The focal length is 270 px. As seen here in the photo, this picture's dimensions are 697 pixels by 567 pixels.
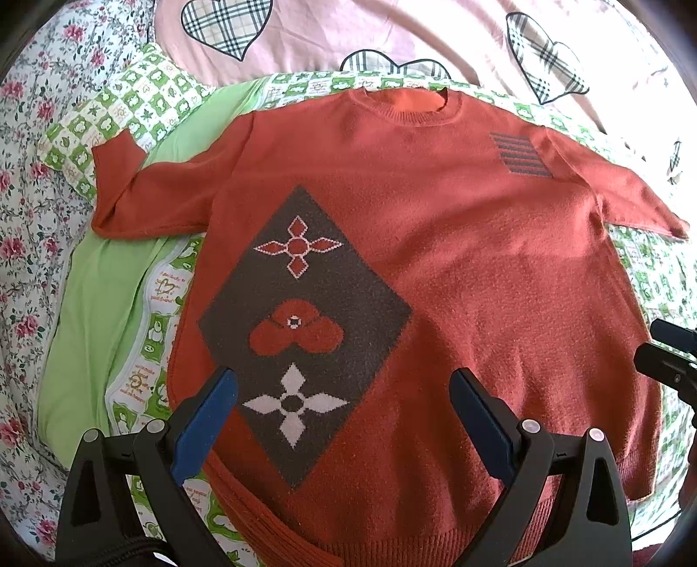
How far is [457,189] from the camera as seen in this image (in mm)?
275

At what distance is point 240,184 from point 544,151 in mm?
433

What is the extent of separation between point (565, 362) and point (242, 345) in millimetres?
300

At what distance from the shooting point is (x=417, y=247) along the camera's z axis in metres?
0.24

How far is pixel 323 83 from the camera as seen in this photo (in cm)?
38.6

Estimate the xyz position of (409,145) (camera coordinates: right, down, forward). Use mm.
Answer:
(84, -189, 302)

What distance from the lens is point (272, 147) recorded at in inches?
12.34

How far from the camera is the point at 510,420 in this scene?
0.07 metres

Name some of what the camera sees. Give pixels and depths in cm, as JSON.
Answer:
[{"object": "sweater", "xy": [458, 244], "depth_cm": 25.0}]

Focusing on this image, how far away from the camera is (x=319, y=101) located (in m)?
0.36

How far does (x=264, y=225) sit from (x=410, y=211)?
149 millimetres

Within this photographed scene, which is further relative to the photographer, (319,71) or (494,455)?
(319,71)

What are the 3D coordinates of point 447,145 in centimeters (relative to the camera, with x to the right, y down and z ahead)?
(14.0, -20.0, 30.6)

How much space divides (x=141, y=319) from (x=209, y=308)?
0.320 ft

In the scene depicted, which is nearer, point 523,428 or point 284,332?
point 523,428

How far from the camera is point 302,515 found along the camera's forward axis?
14.8 centimetres

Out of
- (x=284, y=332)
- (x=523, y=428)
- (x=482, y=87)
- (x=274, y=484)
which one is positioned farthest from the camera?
(x=482, y=87)

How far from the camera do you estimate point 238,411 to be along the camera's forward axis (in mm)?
189
